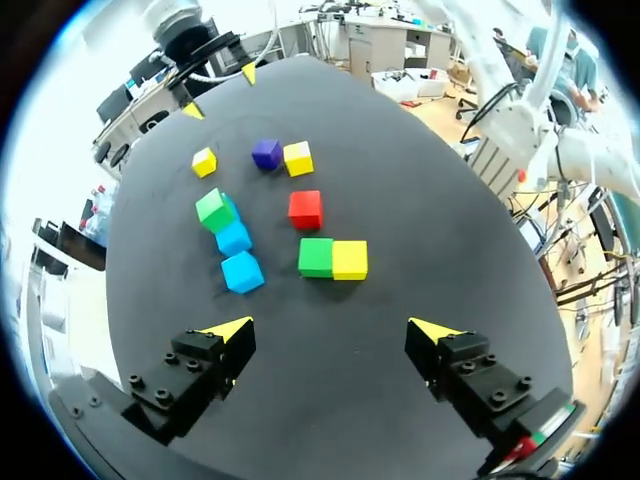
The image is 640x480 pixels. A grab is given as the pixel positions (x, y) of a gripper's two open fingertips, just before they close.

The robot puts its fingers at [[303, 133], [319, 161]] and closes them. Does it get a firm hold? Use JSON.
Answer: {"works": false, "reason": "slips"}

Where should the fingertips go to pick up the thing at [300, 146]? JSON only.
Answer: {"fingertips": [[280, 168], [319, 158]]}

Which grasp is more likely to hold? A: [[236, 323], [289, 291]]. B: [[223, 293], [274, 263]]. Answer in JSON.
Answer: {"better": "B", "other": "misses"}

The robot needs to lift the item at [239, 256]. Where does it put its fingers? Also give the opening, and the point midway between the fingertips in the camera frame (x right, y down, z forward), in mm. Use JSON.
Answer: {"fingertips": [[222, 289], [273, 261]], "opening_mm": 68, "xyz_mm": [-88, 34, 210]}

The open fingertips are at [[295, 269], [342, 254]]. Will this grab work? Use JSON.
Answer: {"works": false, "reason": "finger_hits_object"}

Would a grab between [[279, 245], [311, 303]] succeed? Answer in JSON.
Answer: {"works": false, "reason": "slips"}

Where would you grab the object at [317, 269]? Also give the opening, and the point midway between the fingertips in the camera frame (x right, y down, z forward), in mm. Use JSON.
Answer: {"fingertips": [[331, 290], [336, 238]], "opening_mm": 54, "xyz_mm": [4, 19, 209]}

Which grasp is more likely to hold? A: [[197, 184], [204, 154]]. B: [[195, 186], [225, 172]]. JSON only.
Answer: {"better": "A", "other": "misses"}

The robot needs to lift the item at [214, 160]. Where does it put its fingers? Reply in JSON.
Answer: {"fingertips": [[192, 172], [223, 159]]}

